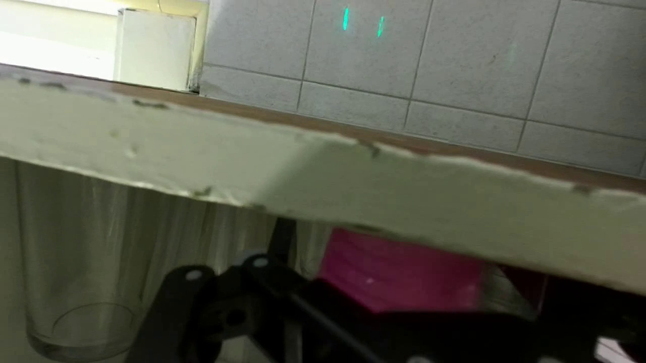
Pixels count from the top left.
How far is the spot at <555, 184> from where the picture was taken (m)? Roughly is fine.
About 0.08 m.

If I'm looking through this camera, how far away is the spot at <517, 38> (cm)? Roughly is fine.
35 cm, roughly.

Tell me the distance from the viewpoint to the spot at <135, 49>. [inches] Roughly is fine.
Maybe 16 in.

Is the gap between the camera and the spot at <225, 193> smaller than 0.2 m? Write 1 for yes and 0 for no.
1

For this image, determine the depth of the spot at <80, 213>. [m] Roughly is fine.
0.21 m.

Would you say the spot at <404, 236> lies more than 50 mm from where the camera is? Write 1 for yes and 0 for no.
1

